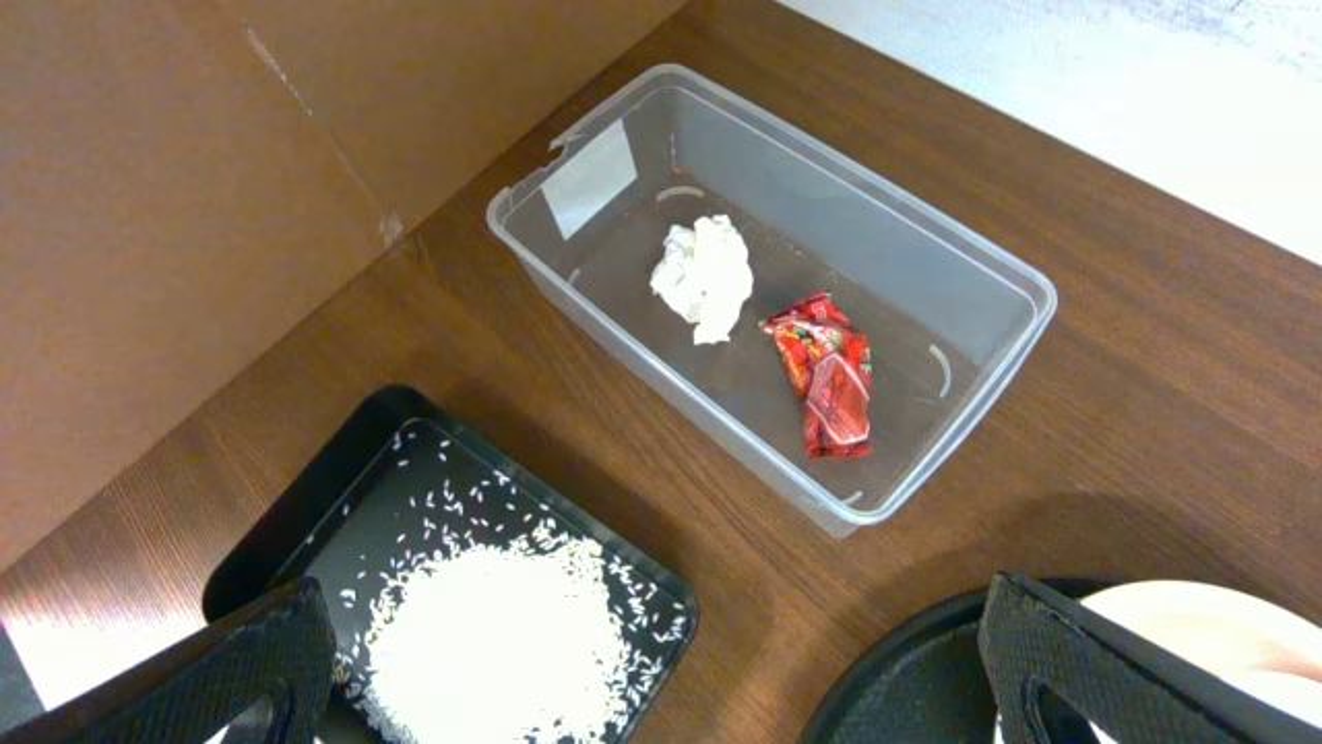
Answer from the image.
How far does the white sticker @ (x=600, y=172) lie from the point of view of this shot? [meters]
About 0.501 meters.
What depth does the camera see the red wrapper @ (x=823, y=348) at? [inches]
About 17.7 inches.
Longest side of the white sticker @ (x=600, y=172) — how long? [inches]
About 3.1 inches.
